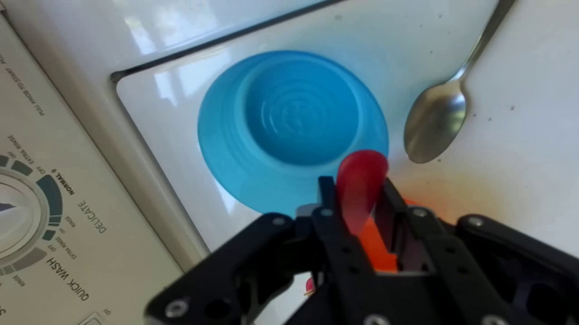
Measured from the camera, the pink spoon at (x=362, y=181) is 6.0 in away.
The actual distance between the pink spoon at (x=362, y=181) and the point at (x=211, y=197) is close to 7.4 in.
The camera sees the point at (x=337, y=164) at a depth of 9.8 in.
